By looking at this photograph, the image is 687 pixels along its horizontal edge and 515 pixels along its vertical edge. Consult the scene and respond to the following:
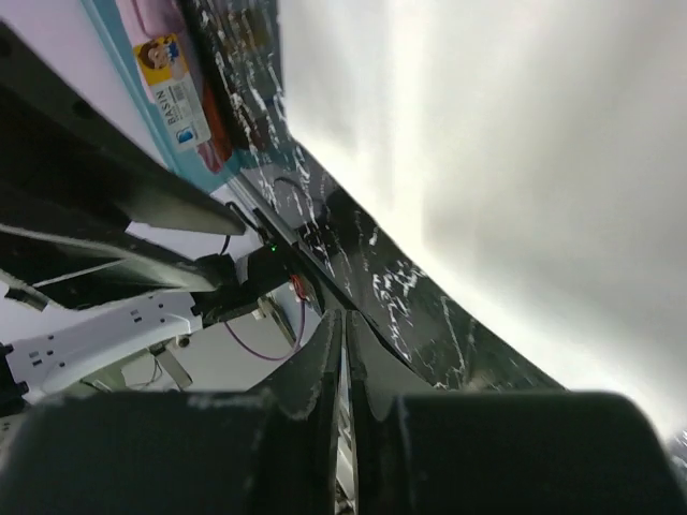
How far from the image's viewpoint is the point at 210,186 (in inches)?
22.62

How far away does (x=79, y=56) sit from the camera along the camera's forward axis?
1.936ft

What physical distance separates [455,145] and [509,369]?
14.6 cm

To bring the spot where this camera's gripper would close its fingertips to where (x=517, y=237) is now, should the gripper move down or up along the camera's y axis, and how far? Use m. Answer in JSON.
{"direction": "up", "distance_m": 0.027}

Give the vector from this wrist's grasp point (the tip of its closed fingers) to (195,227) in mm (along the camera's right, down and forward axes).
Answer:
(-70, -36, 50)

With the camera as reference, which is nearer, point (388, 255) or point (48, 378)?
point (388, 255)

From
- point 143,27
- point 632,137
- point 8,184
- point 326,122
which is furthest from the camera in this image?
point 143,27

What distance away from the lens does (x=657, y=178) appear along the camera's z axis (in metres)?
0.079

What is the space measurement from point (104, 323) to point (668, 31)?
546 millimetres

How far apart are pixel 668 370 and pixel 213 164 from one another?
1.779 feet

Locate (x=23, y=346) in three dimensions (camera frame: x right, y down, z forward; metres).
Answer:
(-0.348, 0.090, 0.446)

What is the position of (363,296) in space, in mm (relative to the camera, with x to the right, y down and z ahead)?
(15, 32, 396)

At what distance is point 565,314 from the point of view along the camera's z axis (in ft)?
0.399

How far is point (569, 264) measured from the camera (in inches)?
4.33

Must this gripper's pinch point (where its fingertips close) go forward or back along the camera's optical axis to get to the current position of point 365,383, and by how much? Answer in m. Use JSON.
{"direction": "back", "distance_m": 0.066}

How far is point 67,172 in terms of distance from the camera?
0.618 ft

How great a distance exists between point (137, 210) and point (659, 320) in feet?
0.674

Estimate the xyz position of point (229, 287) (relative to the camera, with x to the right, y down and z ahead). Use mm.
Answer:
(-154, 32, 547)

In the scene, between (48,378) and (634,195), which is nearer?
(634,195)

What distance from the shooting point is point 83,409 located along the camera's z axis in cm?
3.4

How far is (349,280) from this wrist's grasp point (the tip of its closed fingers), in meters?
0.260

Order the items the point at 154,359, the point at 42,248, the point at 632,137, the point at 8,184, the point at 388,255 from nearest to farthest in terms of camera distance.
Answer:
the point at 632,137
the point at 8,184
the point at 42,248
the point at 388,255
the point at 154,359

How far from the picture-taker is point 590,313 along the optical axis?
0.367 feet

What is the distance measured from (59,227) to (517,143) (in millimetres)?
160

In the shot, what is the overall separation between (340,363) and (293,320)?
872 mm

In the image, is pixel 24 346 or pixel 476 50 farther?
pixel 24 346

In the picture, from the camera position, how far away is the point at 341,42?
0.161 metres
